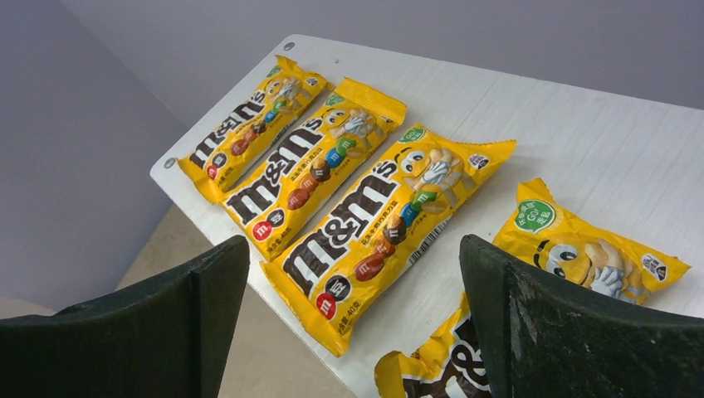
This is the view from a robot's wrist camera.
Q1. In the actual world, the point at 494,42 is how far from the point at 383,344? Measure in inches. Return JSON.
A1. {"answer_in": 16.3}

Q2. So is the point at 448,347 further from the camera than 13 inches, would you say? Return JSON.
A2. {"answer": false}

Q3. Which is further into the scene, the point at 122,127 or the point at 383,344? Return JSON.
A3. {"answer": "point at 122,127"}

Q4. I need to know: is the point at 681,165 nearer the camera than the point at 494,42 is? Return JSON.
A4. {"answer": true}

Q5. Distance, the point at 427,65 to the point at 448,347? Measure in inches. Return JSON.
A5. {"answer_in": 7.7}

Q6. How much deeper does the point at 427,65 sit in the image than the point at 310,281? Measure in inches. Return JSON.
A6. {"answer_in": 3.2}

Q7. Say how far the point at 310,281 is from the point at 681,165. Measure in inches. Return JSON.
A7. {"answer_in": 6.8}

